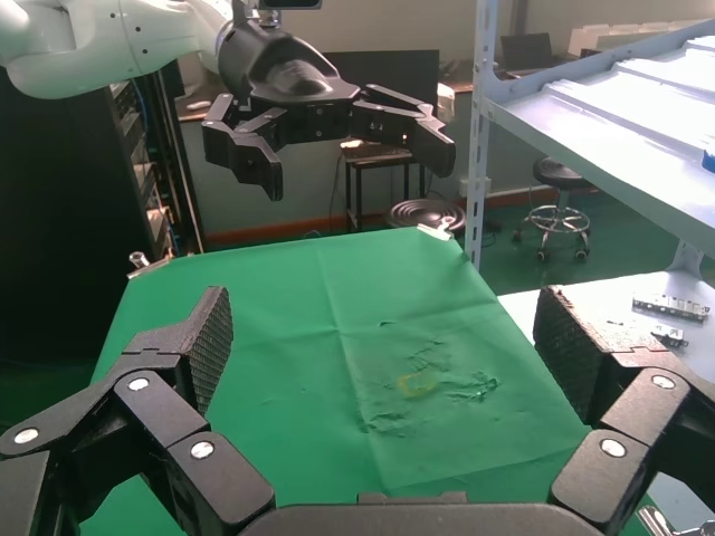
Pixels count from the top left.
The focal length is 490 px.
**What's the distance between pixel (712, 83) and pixel (191, 259)? Answer in cm. Number only.**
81.6

**Give me the depth of pixel (457, 359). Answer in cm. Number only.**
64.2

**what depth is pixel (253, 408) at
Answer in cm. Number only.**
58.6

**What distance separates pixel (70, 223) from pixel (457, 359)? Answer in cm. Number only.**
153.1

**Of pixel (234, 191) and pixel (70, 223), which one is farther from the camera?**
pixel (234, 191)

